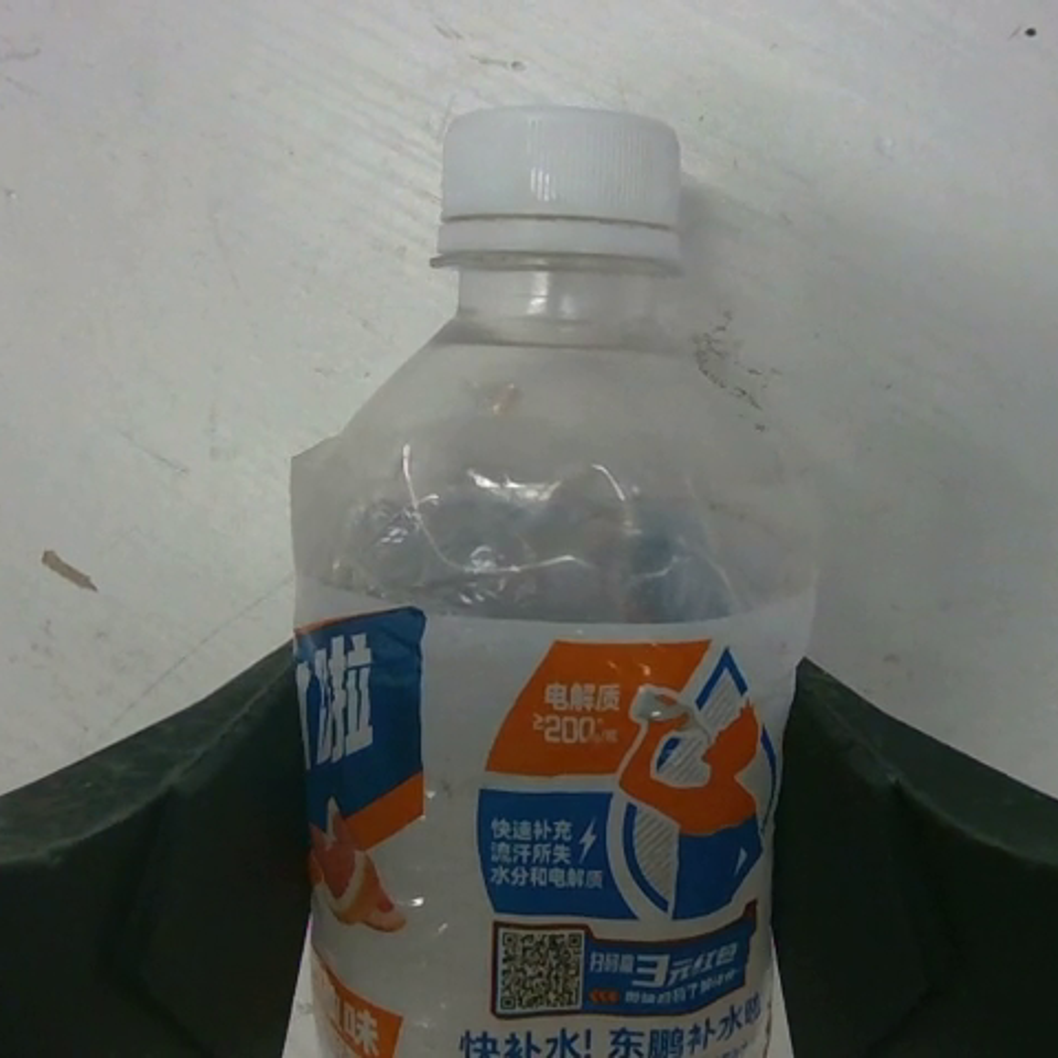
Toward the white cap at <563, 175> in the image: is the label moved up or down? Answer: up
Is the white cap at <563, 175> less broad than 1.5 inches? Answer: yes
